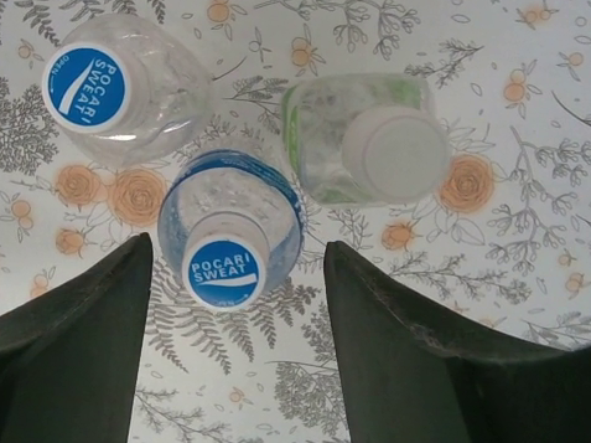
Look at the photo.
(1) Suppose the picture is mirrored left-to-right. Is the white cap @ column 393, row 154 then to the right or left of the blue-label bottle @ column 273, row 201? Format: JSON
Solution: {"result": "left"}
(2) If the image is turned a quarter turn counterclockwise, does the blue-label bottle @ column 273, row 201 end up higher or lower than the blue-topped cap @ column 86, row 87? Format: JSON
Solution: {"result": "higher"}
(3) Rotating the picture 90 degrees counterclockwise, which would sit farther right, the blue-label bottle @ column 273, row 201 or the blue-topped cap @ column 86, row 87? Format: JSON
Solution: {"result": "the blue-label bottle"}
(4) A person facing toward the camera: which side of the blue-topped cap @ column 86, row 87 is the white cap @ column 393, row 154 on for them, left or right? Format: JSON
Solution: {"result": "left"}
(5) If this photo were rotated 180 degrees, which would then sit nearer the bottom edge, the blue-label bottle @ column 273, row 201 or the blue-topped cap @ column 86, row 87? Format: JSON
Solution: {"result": "the blue-topped cap"}
